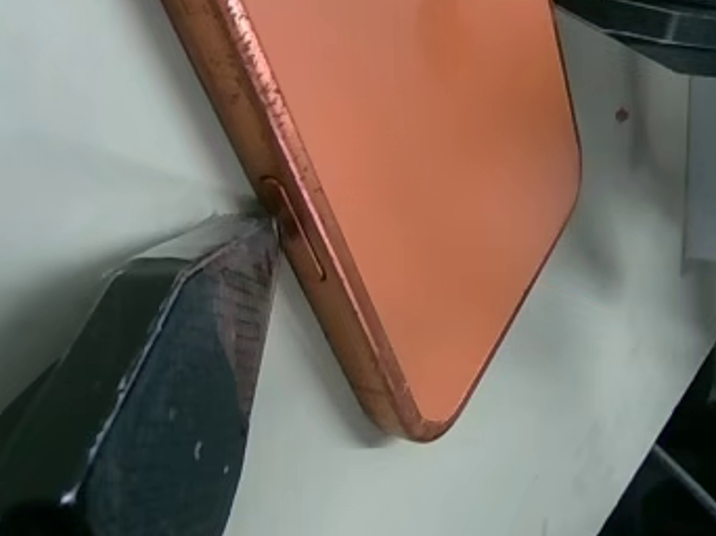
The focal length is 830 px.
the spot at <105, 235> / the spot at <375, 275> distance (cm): 3
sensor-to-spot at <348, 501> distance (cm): 13
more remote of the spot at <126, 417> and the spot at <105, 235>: spot at <105, 235>
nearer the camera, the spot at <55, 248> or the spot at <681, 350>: spot at <55, 248>
